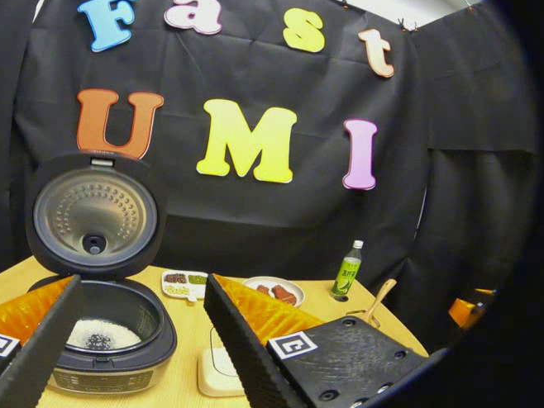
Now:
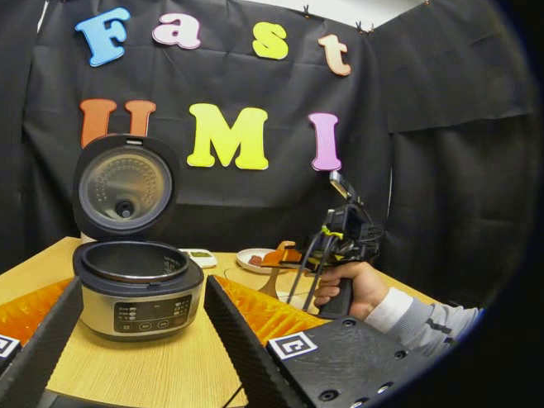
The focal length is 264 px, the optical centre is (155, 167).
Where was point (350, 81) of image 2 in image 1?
[393, 84]
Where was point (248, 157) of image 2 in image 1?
[269, 167]
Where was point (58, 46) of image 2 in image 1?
[58, 30]
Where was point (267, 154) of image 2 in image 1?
[292, 164]
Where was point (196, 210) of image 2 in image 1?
[203, 225]
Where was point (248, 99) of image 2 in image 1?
[275, 97]
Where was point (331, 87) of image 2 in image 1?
[372, 90]
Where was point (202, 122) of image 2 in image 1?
[217, 122]
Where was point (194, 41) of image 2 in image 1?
[214, 26]
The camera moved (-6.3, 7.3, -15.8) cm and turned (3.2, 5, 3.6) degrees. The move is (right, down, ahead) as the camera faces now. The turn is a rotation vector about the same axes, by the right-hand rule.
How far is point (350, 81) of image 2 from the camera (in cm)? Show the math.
Same point in image 1: (393, 84)
Lens distortion: too large to triangulate
Estimated depth: about 100.9 cm
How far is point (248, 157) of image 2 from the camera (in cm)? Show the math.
Same point in image 1: (269, 167)
Lens distortion: too large to triangulate
Estimated depth: about 105.9 cm
